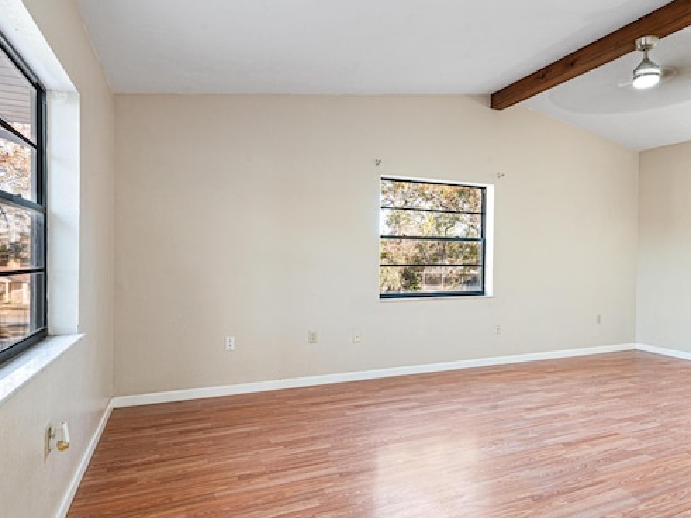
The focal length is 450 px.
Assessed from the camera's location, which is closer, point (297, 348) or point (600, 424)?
point (600, 424)

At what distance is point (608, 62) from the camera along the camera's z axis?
345cm

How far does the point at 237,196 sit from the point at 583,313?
4.30 m

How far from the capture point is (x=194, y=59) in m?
3.16

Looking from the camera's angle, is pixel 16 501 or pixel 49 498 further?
pixel 49 498

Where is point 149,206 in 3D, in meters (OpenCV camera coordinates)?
(-1.54, -0.42, 3.71)

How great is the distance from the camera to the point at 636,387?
393cm

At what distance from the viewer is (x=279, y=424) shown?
3219mm

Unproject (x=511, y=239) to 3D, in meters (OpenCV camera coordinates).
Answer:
(1.90, -0.22, 4.95)

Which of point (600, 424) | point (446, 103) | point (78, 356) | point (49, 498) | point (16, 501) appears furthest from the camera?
point (446, 103)

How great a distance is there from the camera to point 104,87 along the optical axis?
329cm

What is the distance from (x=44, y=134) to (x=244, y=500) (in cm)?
207

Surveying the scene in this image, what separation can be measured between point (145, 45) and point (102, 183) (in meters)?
0.92

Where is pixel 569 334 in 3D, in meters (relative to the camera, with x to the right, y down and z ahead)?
(2.75, 0.92, 5.25)

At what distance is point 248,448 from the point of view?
2839 mm

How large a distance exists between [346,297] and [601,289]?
11.3 ft

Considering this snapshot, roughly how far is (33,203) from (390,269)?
3.06 metres

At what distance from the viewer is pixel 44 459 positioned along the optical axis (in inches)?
74.4

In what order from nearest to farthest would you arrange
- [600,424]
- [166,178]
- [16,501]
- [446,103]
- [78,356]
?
1. [16,501]
2. [78,356]
3. [600,424]
4. [166,178]
5. [446,103]

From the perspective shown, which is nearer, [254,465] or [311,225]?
[254,465]

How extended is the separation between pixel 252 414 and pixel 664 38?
4.17 meters

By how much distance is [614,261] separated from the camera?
5.51 meters

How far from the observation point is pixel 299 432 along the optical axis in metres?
3.06
